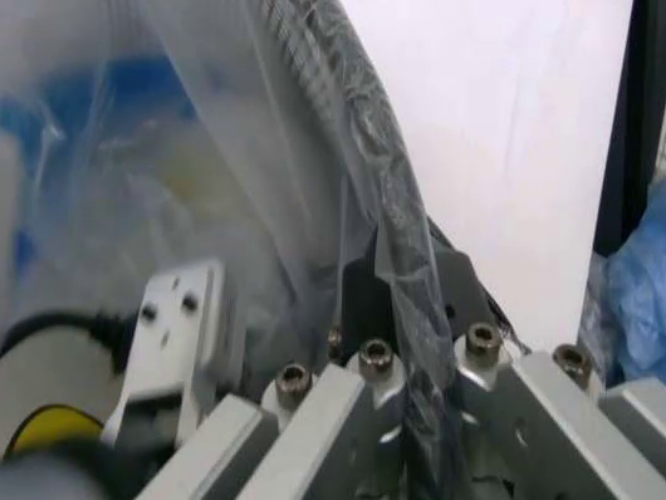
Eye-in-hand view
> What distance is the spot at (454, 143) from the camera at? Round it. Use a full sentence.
From where the picture was taken, the spot at (454, 143) is about 0.42 meters away.
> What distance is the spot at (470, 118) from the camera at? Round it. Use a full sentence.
From where the picture was taken, the spot at (470, 118) is about 0.41 meters away.
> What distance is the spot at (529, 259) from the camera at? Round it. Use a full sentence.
From where the picture was taken, the spot at (529, 259) is about 0.46 meters away.
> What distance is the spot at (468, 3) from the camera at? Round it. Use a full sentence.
From where the picture was taken, the spot at (468, 3) is about 0.38 meters away.
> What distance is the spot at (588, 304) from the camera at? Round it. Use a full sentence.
From where the picture was taken, the spot at (588, 304) is about 0.68 meters away.
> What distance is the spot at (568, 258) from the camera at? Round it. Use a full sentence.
From where the picture was taken, the spot at (568, 258) is about 0.46 meters away.
